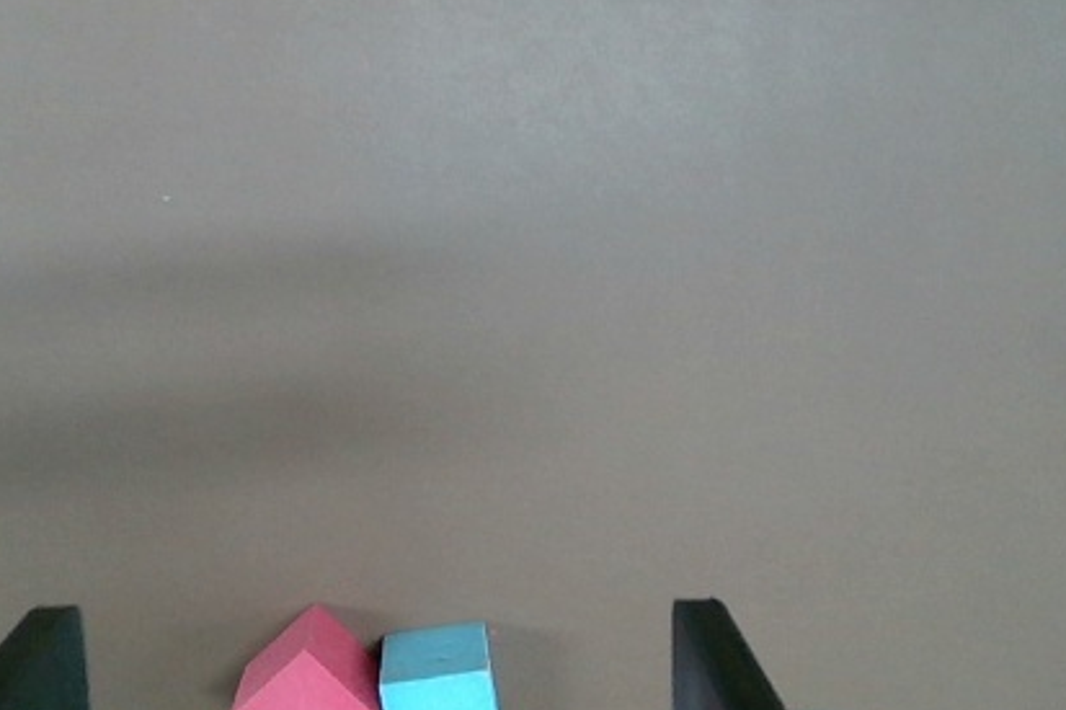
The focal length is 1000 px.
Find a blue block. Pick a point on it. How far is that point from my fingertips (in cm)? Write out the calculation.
Where the fingertips would meet: at (381, 615), depth ≈ 16.4 cm
Blue block: at (437, 693), depth ≈ 55.0 cm
Forward = object depth - fingertip depth = 55.0 - 16.4 = 38.6 cm
Right of the fingertips ≈ 0.5 cm
Down from the fingertips ≈ 18.4 cm
Straight-line distance = √(forward² + right² + down²) = √(38.6² + 0.5² + 18.4²) = 42.8 cm
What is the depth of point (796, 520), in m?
0.599
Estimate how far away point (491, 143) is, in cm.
57.0
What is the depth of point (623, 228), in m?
0.578
